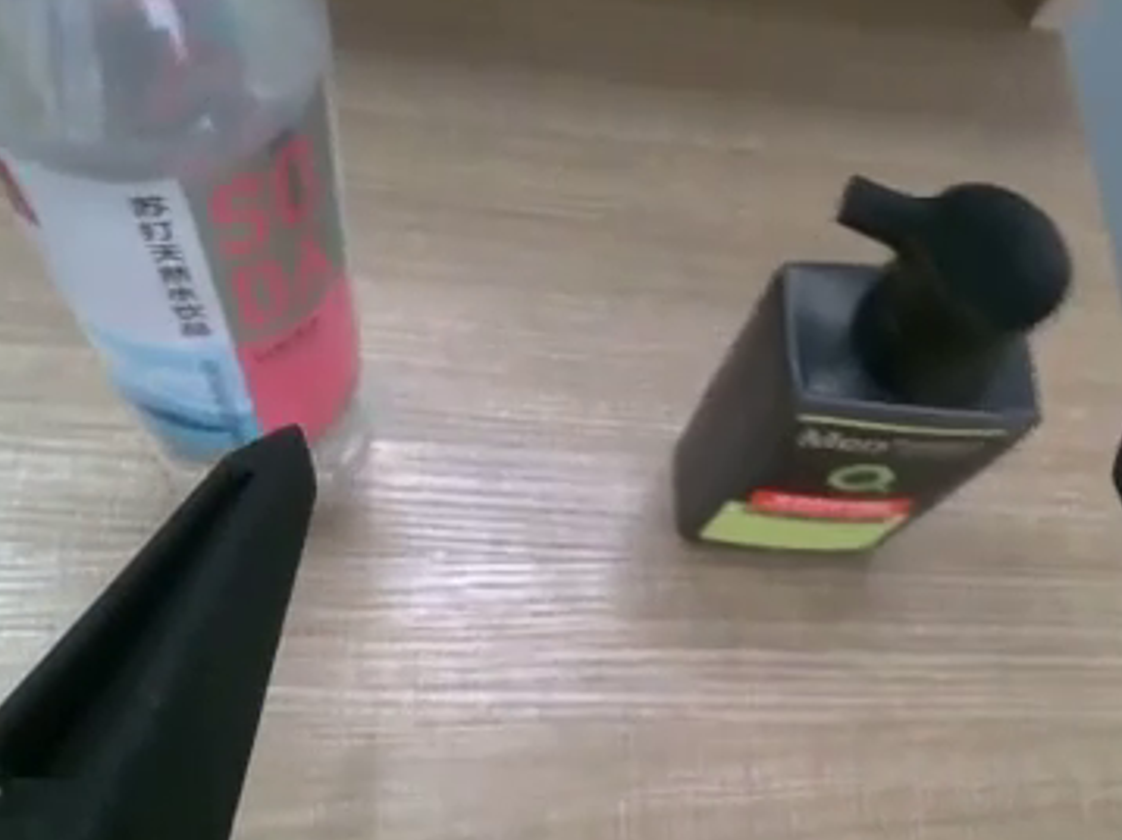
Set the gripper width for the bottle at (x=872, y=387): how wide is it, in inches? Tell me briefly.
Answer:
Side to side, the width of the bottle at (x=872, y=387) is about 2.5 in.
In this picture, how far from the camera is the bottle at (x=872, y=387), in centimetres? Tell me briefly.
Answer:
The bottle at (x=872, y=387) sits 21.0 cm from the camera.
